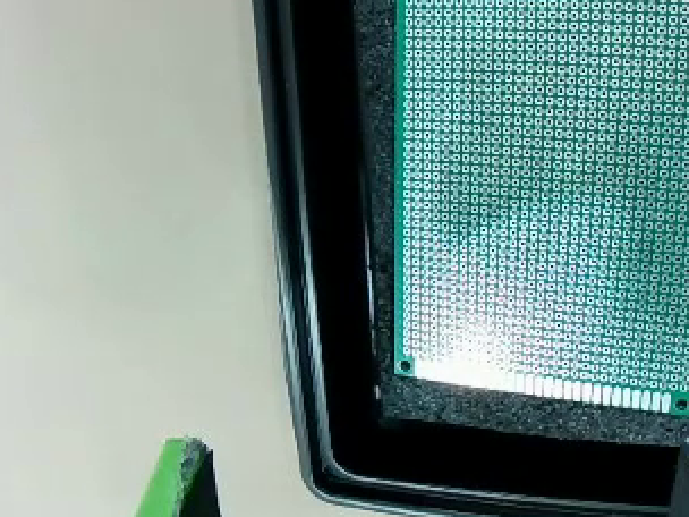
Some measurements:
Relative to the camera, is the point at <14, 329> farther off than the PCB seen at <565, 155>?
Yes.

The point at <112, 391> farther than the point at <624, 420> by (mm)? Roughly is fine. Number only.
85

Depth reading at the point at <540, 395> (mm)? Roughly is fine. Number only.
207

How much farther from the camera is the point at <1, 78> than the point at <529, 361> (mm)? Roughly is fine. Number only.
60

